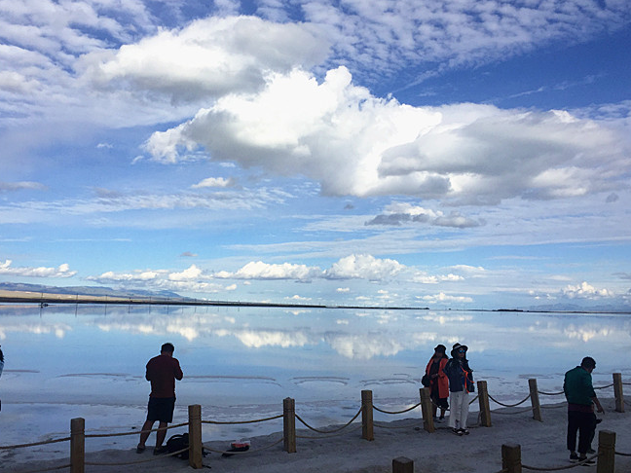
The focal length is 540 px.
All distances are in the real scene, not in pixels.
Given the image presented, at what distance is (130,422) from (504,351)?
3272cm

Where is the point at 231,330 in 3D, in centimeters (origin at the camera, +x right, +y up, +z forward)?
(-944, -1055, 5926)

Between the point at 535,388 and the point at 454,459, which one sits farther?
the point at 535,388

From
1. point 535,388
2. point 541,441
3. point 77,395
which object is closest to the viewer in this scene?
point 541,441

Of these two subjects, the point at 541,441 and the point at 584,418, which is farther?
the point at 541,441

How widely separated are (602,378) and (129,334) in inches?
1522

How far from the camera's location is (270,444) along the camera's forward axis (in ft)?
38.2

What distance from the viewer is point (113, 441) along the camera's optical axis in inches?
487

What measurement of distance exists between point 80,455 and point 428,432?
7.98 metres

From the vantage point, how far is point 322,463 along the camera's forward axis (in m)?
10.3

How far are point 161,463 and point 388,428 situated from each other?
19.4ft

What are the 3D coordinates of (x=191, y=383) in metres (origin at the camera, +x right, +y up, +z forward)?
(-5.34, -6.35, 22.67)

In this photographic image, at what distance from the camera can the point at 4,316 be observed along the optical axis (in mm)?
72992

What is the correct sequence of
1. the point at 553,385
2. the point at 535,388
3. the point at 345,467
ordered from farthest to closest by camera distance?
1. the point at 553,385
2. the point at 535,388
3. the point at 345,467

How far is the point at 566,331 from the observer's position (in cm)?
7536

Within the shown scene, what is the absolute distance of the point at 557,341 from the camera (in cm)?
5426

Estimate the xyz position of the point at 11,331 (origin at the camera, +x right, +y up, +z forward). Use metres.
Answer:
(-27.79, -8.71, 47.48)

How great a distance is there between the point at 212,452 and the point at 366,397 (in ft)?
11.7

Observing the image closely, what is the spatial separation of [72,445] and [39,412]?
8.73 m

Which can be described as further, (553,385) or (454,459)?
(553,385)

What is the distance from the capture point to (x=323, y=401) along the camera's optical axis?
19.1 meters

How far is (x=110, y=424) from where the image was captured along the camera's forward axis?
14.5 metres

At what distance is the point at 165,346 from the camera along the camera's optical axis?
35.9 ft
